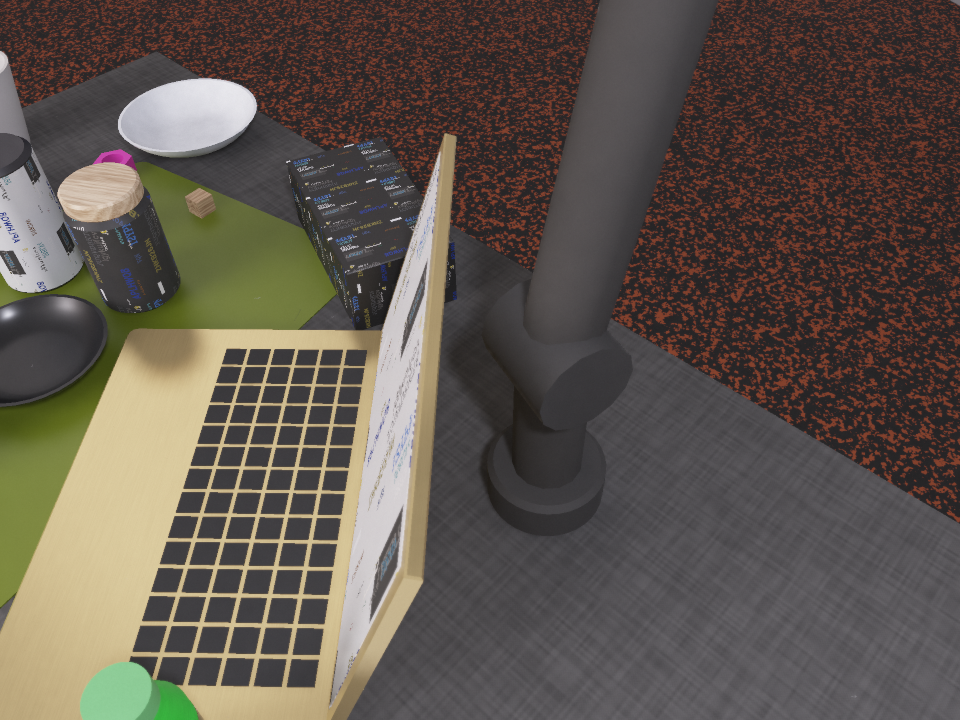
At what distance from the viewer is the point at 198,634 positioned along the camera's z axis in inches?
19.58

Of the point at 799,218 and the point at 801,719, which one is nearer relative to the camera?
the point at 801,719

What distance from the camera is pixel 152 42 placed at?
2.804m

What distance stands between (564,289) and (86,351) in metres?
0.434

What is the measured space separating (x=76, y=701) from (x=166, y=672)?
0.164ft

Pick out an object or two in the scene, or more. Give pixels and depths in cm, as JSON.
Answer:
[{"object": "block", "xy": [200, 203], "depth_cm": 77.6}]

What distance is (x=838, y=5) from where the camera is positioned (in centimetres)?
292.5

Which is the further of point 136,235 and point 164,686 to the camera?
point 136,235

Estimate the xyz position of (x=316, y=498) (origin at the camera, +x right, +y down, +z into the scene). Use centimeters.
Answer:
(-11.0, 9.3, 56.1)

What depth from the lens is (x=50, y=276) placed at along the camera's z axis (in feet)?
2.319

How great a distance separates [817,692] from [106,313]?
0.602 metres

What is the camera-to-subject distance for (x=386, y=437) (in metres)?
0.474

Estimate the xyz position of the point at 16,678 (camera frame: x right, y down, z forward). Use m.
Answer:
(-0.268, 0.184, 0.481)

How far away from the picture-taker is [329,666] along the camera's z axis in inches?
19.03

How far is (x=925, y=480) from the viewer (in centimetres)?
159.0

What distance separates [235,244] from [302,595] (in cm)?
37.0

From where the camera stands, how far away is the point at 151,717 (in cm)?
36.4

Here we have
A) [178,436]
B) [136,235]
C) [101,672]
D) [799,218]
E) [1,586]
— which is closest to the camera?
[101,672]
